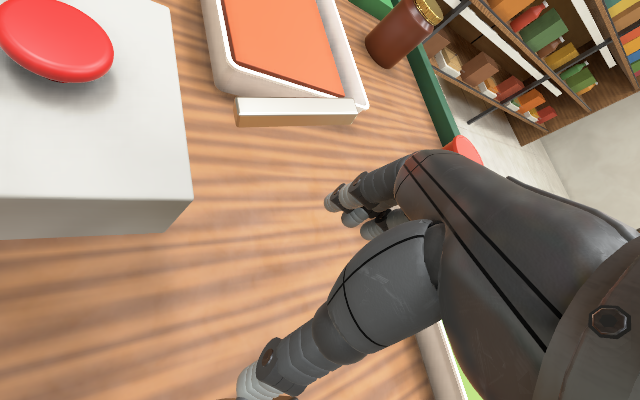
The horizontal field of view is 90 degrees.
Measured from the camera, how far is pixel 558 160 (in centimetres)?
515.8

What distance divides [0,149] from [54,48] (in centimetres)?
4.1

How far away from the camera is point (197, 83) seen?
42.3cm

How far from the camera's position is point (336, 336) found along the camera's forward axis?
0.288 ft

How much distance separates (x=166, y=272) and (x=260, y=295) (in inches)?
4.06

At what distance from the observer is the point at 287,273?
39.6 cm

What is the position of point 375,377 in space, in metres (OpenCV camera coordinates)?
(0.072, 0.230, 0.418)

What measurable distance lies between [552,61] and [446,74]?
1128 mm

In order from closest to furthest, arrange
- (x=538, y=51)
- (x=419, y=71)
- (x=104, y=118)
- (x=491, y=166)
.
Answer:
1. (x=104, y=118)
2. (x=419, y=71)
3. (x=538, y=51)
4. (x=491, y=166)

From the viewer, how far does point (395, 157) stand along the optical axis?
0.668 m

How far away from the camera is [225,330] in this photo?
1.065 feet

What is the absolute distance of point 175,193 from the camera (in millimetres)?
144

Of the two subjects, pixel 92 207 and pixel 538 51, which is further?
pixel 538 51

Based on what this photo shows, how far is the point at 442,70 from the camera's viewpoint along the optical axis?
7.843 feet

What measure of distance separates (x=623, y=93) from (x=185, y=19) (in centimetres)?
489.6

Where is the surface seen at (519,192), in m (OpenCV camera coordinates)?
(0.044, -0.002, 0.071)

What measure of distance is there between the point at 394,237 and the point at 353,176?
479 mm

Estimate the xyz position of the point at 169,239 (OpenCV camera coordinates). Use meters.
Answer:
(-0.152, 0.040, 0.325)

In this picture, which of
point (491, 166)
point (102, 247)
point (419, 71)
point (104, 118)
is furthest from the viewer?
point (491, 166)

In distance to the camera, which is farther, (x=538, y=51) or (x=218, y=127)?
(x=538, y=51)

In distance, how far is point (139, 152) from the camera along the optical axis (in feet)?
0.462

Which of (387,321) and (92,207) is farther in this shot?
(92,207)

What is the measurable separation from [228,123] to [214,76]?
0.068 meters
